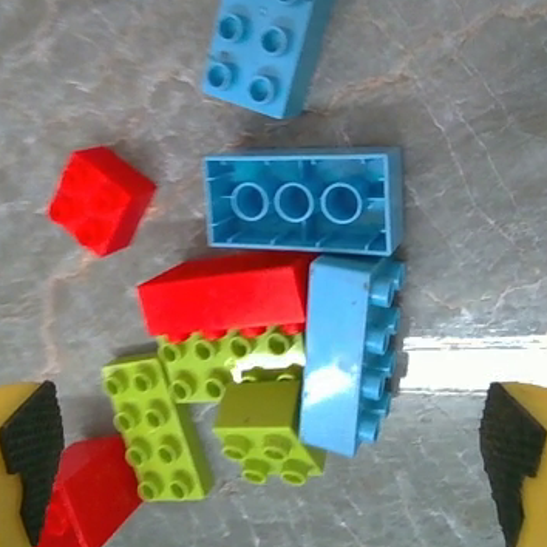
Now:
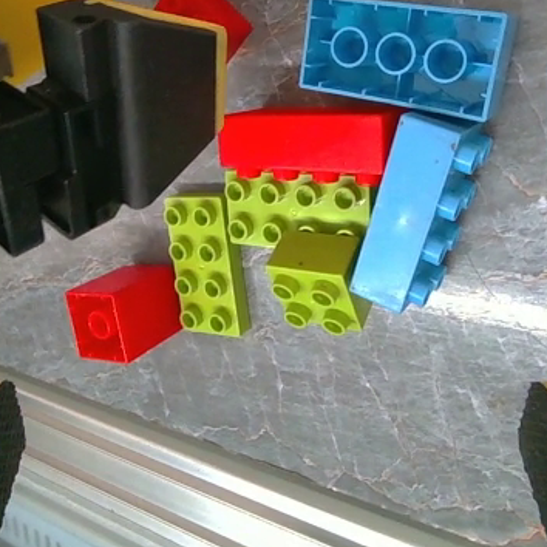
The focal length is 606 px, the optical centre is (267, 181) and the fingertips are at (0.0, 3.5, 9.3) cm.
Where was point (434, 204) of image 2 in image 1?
[361, 343]
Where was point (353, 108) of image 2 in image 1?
[264, 260]
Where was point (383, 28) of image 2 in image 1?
[278, 179]
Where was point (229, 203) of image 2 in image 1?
[166, 364]
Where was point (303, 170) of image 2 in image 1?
[230, 328]
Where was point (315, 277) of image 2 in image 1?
[264, 432]
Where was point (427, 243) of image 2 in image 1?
[363, 381]
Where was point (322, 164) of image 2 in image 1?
[246, 320]
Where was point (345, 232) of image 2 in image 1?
[285, 377]
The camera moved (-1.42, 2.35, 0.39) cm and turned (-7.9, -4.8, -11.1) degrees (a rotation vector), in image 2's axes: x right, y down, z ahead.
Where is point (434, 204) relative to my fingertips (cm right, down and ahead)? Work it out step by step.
In image 1: (361, 343)
Lens distortion: small
With the camera's turn undone = (361, 343) rotated by (7.9, 4.8, 11.1) degrees = (385, 278)
Shift in y = 278 − 204 = 74 px
Pixels from centre = 278 − 181 = 97 px
Depth = (focal length × move down − pixels from centre × move ahead) ÷ shift = (606 × 2.35 − 97 × 0.39) ÷ 74 = (1424.1 − 37.83) ÷ 74 = 1386.27 ÷ 74 = 18.7 cm
Right of the camera = (x − centre x) × depth ÷ focal length = (434 − 267) × 18.7 ÷ 606 = 5.2 cm
Down from the camera = (y − centre y) × depth ÷ focal length = (204 − 181) × 18.7 ÷ 606 = 0.7 cm
From the fingertips = (right, down, depth) − fingertips = (5.2, 0.7, 18.7) − (0.0, 3.5, 9.3) = (5.2, -2.8, 9.4) cm
Would the fingertips close on that exact spot? no
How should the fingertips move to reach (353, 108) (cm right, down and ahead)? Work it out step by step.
In image 1: (264, 260)
Lens distortion: small
With the camera's turn undone = (264, 260) rotated by (7.9, 4.8, 11.1) degrees = (307, 179)
Shift in y = 179 − 108 = 71 px
Pixels from centre = 179 − 181 = -2 px
Depth = (focal length × move down − pixels from centre × move ahead) ÷ shift = (606 × 2.35 − (-2) × 0.39) ÷ 71 = (1424.1 − (-0.78)) ÷ 71 = 1424.88 ÷ 71 = 20.1 cm
Right of the camera = (x − centre x) × depth ÷ focal length = (353 − 267) × 20.1 ÷ 606 = 2.9 cm
Down from the camera = (y − centre y) × depth ÷ focal length = (108 − 181) × 20.1 ÷ 606 = -2.4 cm
From the fingertips = (right, down, depth) − fingertips = (2.9, -2.4, 20.1) − (0.0, 3.5, 9.3) = (2.9, -5.9, 10.8) cm
Would the fingertips close on that exact spot? no
